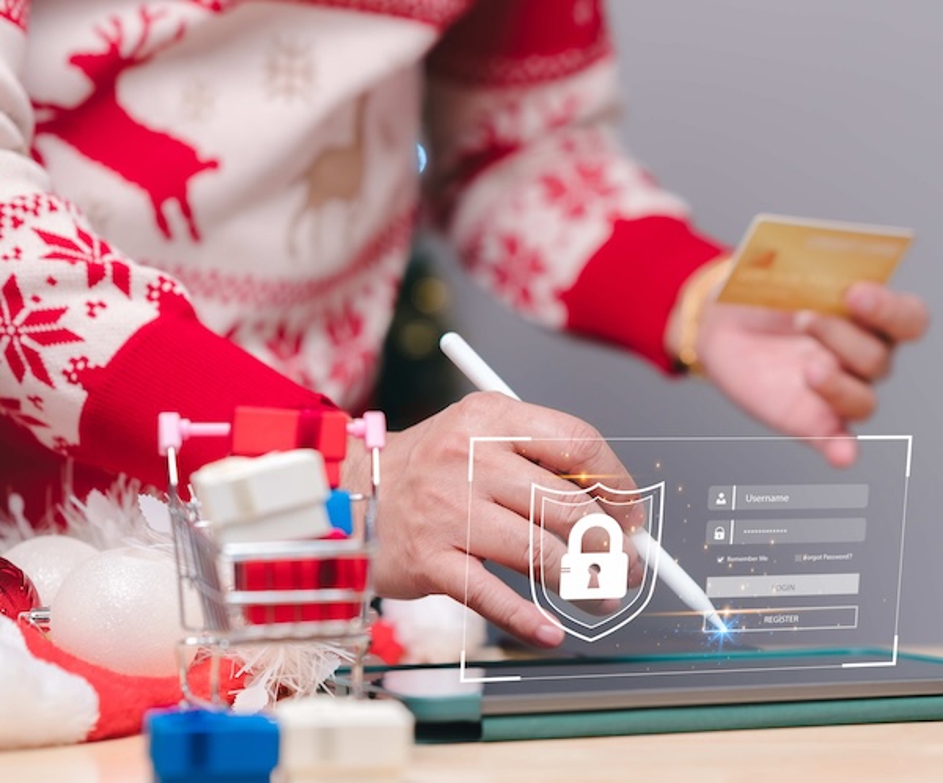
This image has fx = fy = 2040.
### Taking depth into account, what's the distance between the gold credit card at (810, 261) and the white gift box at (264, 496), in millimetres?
roughly 503 mm

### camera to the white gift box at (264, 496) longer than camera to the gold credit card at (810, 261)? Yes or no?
no

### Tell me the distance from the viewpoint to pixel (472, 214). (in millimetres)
roughly 1318 mm

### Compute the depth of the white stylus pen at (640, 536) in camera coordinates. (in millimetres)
roughly 699 mm

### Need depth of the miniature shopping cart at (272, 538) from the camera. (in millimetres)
roughly 583 mm

